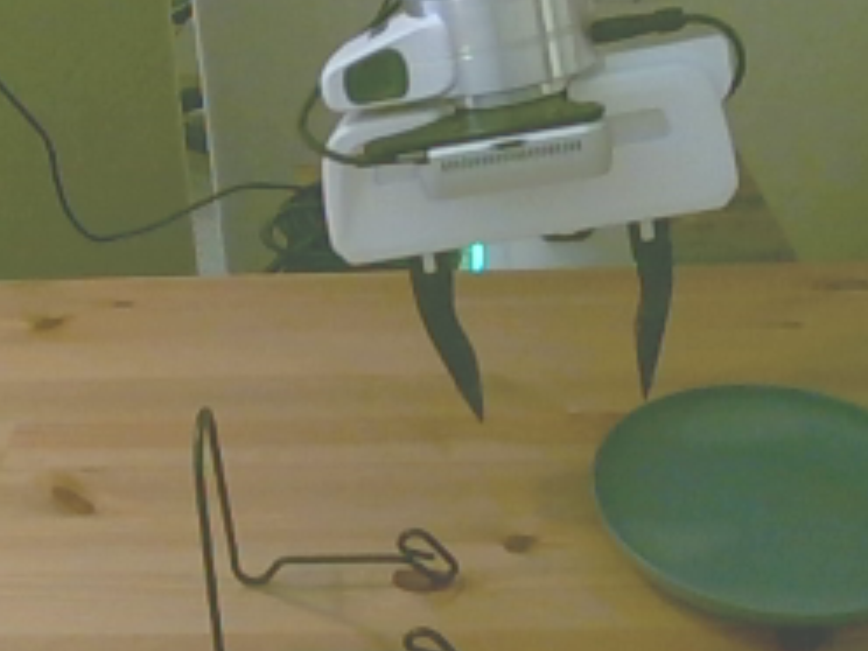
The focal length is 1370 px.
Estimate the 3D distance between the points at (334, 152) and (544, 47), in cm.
11.4
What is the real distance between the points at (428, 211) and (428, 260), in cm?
2.9
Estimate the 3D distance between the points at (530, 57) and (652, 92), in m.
0.065
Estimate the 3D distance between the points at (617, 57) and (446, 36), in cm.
8.7
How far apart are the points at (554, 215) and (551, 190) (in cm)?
1.3
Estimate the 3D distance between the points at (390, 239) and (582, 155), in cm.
10.3
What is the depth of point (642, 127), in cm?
64.6
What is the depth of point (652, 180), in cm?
65.3
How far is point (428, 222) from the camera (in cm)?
67.7
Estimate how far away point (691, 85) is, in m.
0.632
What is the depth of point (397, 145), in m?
0.666
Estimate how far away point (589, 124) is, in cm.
64.9
